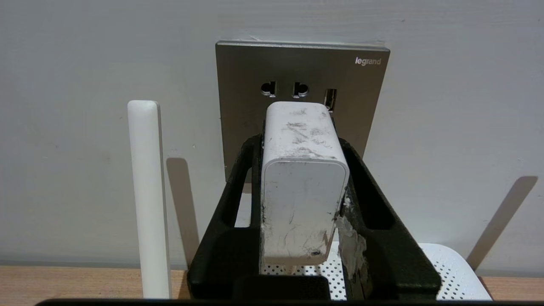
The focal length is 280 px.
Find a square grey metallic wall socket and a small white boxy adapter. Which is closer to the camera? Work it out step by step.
Square grey metallic wall socket: at (297, 76), depth ≈ 13.9 cm
Small white boxy adapter: at (302, 182), depth ≈ 9.5 cm
Compare the depths: 9.5 < 13.9
Answer: small white boxy adapter
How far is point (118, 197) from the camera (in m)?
0.196
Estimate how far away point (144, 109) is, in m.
0.123
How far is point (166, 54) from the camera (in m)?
0.142
